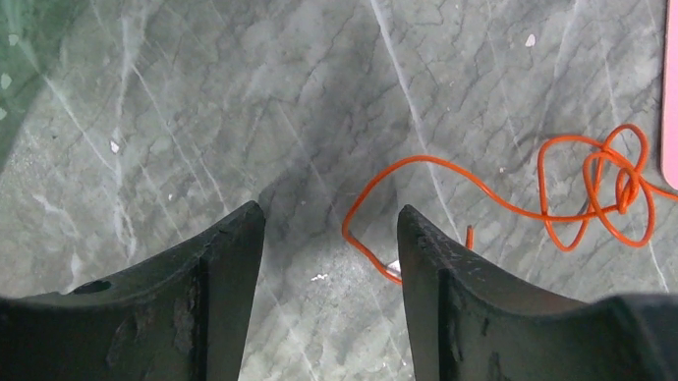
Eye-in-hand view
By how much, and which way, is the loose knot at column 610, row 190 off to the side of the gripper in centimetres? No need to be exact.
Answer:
right: 11
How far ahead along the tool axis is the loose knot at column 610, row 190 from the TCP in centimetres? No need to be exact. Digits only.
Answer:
2
